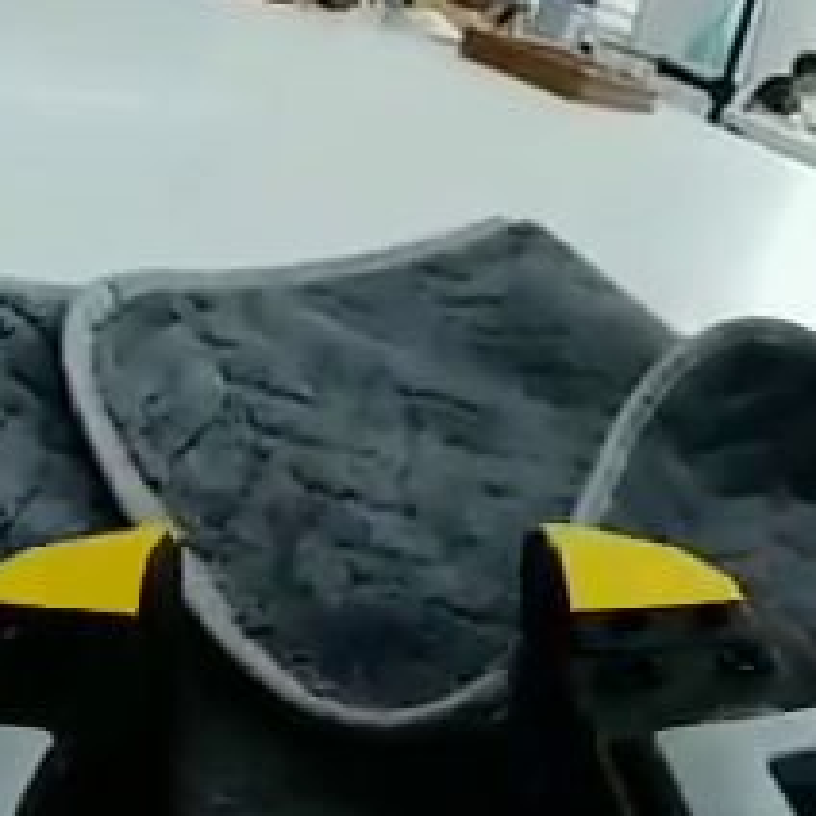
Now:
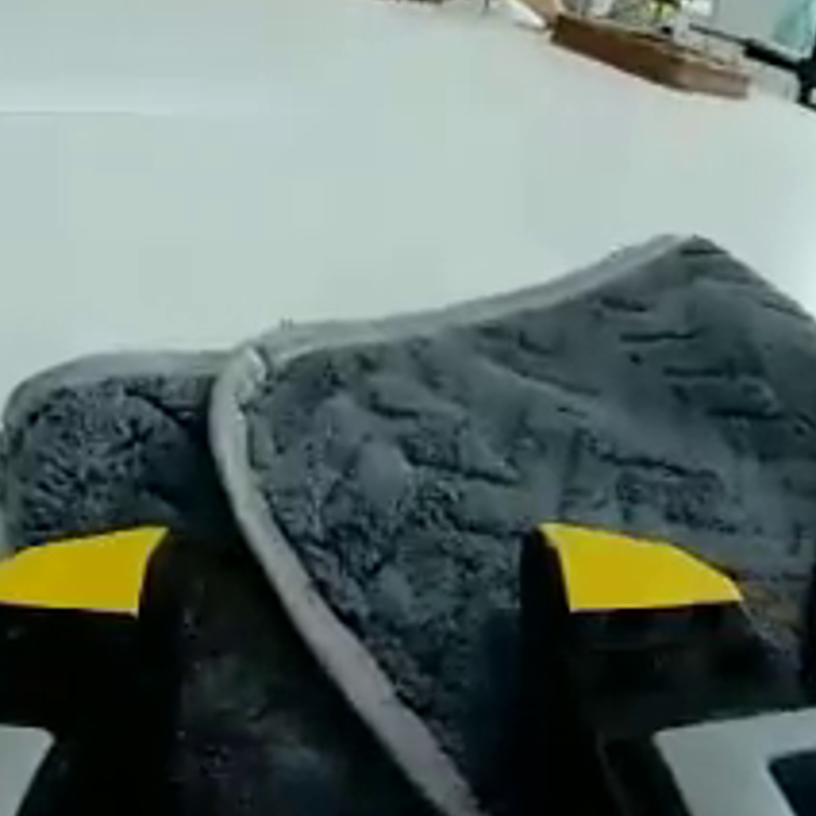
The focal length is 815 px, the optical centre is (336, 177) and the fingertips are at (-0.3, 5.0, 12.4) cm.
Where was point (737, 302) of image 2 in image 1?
[553, 276]
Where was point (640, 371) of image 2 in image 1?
[452, 328]
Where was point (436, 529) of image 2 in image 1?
[238, 428]
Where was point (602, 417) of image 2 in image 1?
[406, 361]
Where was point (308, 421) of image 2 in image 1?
[144, 343]
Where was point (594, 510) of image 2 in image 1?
[382, 431]
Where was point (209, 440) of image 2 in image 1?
[61, 349]
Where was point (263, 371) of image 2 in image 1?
[111, 302]
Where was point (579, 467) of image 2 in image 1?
[371, 395]
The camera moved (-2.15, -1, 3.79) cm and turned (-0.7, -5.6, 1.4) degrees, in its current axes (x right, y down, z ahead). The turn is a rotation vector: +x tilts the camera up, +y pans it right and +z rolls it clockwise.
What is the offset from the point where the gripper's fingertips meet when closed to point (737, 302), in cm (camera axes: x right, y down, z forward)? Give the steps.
In image 1: (553, 276)
Lens distortion: too large to triangulate
Depth ≈ 23.2 cm
Right of the camera ≈ 12.6 cm
Down from the camera ≈ 3.9 cm
From the fingertips = (right, down, depth) - fingertips = (12.6, 3.9, 23.2) - (-0.3, 5.0, 12.4) = (12.9, -1.1, 10.8) cm
Would the fingertips close on that exact spot? no
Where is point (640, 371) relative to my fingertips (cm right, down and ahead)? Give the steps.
In image 1: (452, 328)
Lens distortion: too large to triangulate
Depth ≈ 19.9 cm
Right of the camera ≈ 8.0 cm
Down from the camera ≈ 5.1 cm
From the fingertips = (right, down, depth) - fingertips = (8.0, 5.1, 19.9) - (-0.3, 5.0, 12.4) = (8.3, 0.1, 7.5) cm
Would the fingertips close on that exact spot? no
